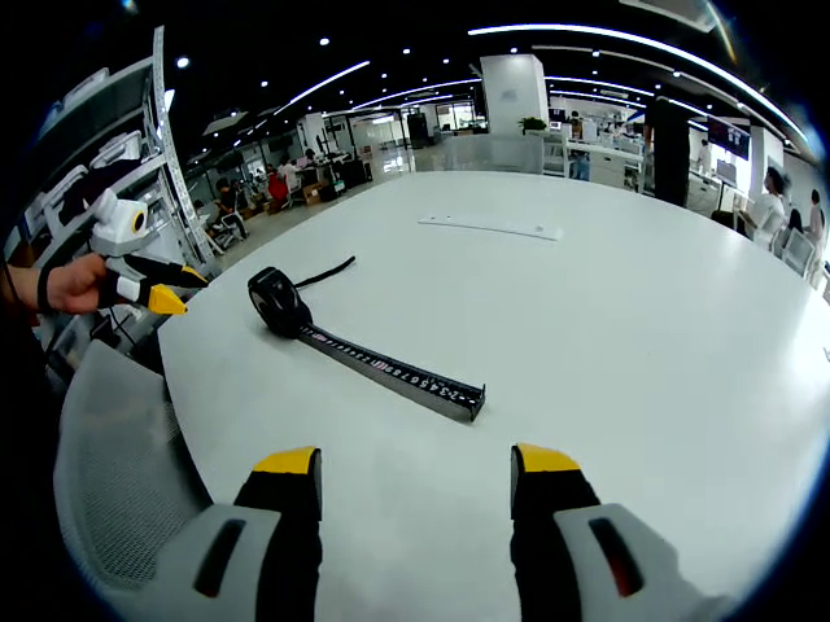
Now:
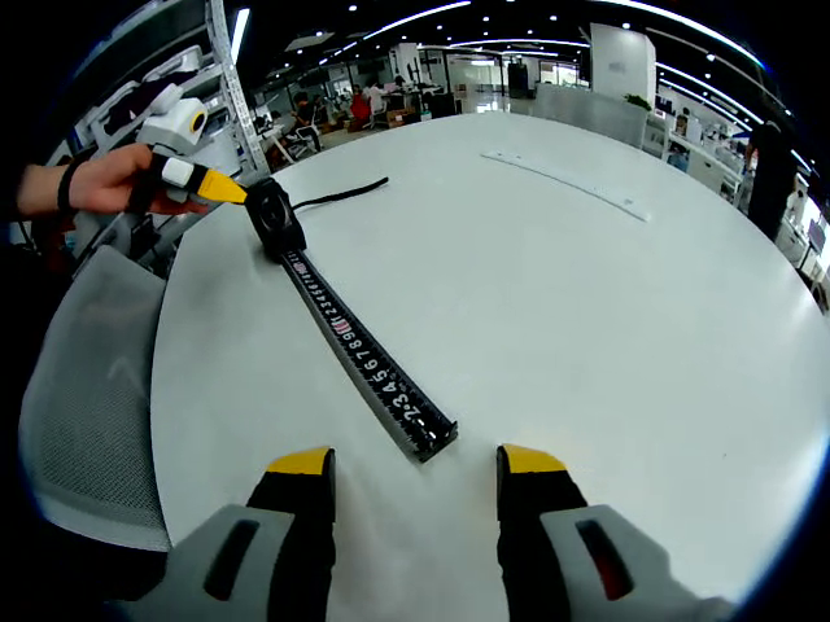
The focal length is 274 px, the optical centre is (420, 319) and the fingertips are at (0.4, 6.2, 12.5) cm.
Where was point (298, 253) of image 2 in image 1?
[310, 326]
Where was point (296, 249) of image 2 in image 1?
[306, 324]
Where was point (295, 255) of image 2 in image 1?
[307, 329]
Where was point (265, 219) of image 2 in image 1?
[279, 301]
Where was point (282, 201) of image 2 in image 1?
[289, 285]
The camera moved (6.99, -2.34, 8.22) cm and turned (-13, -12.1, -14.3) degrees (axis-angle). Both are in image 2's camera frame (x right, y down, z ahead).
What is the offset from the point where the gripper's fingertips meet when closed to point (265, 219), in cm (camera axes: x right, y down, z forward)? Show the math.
In image 1: (279, 301)
Lens distortion: too large to triangulate
Estimated depth ≈ 23.7 cm
Right of the camera ≈ -16.0 cm
Down from the camera ≈ -10.3 cm
From the fingertips = (right, down, depth) - fingertips = (-16.0, -10.3, 23.7) - (0.4, 6.2, 12.5) = (-16.4, -16.5, 11.2) cm
Between the fingers? no
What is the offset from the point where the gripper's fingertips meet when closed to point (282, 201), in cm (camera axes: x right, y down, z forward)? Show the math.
In image 1: (289, 285)
Lens distortion: too large to triangulate
Estimated depth ≈ 23.8 cm
Right of the camera ≈ -14.2 cm
Down from the camera ≈ -12.2 cm
From the fingertips = (right, down, depth) - fingertips = (-14.2, -12.2, 23.8) - (0.4, 6.2, 12.5) = (-14.6, -18.4, 11.3) cm
Between the fingers? no
